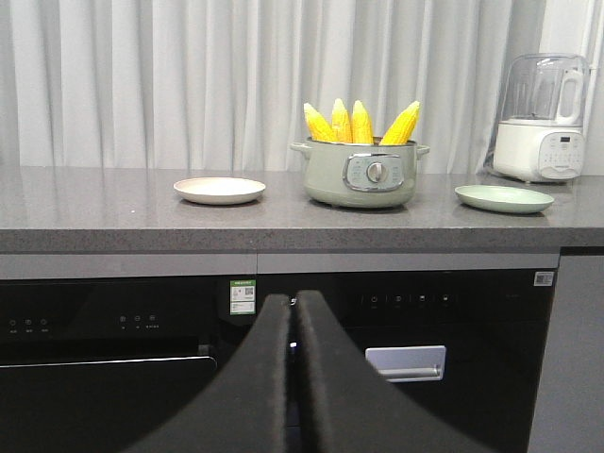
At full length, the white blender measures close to thirty-seven centimetres.
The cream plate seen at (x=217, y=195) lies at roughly ninety-three centimetres from the camera.
